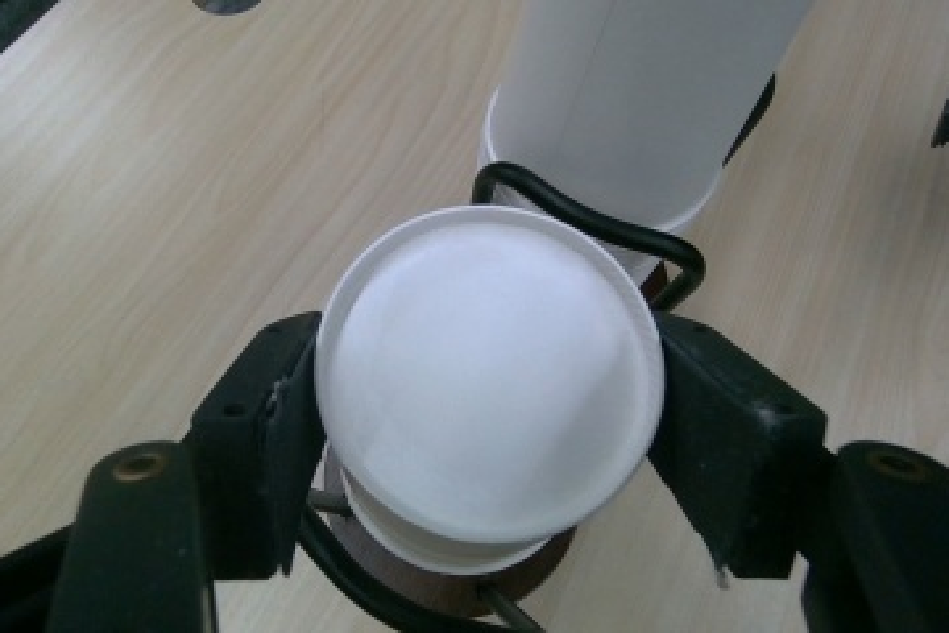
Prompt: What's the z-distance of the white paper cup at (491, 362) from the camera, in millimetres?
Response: about 85 mm

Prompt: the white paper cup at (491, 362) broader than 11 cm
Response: no

